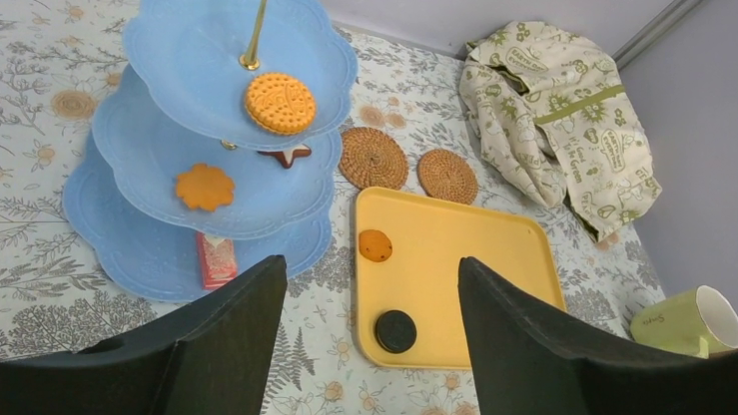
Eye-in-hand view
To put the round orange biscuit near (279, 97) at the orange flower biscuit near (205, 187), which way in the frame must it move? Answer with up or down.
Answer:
down
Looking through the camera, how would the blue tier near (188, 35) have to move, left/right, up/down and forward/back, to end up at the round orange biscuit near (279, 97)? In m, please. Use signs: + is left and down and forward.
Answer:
-0.064, 0.045, -0.005
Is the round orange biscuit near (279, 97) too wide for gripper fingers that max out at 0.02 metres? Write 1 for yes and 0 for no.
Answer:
1
